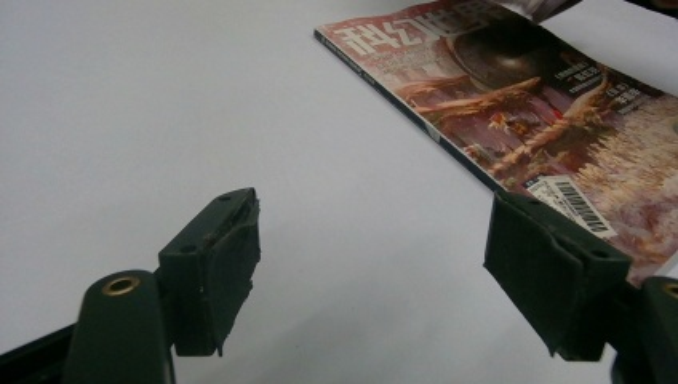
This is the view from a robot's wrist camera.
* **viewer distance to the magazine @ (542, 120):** 22.4 centimetres
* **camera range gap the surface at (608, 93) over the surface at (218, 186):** 9.2 centimetres
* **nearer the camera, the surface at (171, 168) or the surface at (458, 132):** The surface at (171, 168)
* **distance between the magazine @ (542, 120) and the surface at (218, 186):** 20.3 centimetres
